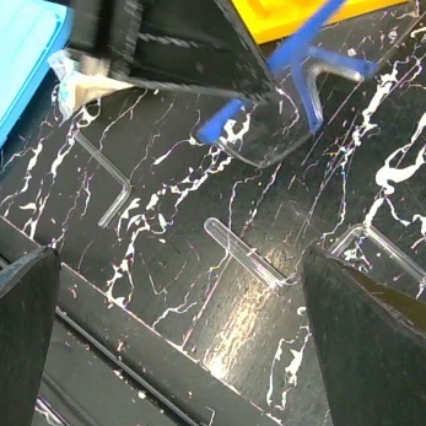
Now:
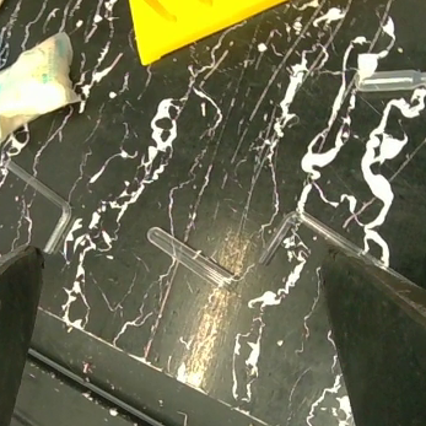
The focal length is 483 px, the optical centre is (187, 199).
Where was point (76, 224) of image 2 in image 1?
[134, 203]
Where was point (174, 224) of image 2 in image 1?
[233, 217]
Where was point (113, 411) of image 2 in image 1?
[141, 394]
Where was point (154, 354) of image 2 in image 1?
[191, 344]
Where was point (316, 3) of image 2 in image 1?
[416, 13]
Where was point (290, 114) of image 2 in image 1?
[371, 124]
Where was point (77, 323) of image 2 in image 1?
[120, 300]
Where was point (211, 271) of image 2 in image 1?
[264, 271]
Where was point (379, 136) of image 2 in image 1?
out of view
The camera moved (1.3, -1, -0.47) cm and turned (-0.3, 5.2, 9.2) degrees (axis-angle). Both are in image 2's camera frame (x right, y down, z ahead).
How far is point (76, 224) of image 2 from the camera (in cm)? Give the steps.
In image 1: (134, 203)
Lens distortion: small
With the camera's turn undone = (134, 203) rotated by (0.3, -5.2, -9.2) degrees = (90, 213)
Parallax in x = 90 - 76 = 14 px
Pixels from centre = 90 - 187 = -97 px
Depth = (focal length * move right - pixels from centre * move ahead) / parallax = (483 * 1.3 - (-97) * (-0.47)) / 14 = (627.9 - 45.59) / 14 = 582.31 / 14 = 41.6 cm
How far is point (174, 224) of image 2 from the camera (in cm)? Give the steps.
In image 1: (233, 217)
Lens distortion: small
With the camera's turn undone = (233, 217) rotated by (0.3, -5.2, -9.2) degrees = (191, 210)
Parallax in x = 191 - 174 = 17 px
Pixels from centre = 191 - 187 = 4 px
Depth = (focal length * move right - pixels from centre * move ahead) / parallax = (483 * 1.3 - 4 * (-0.47)) / 17 = (627.9 - (-1.88)) / 17 = 629.78 / 17 = 37.0 cm
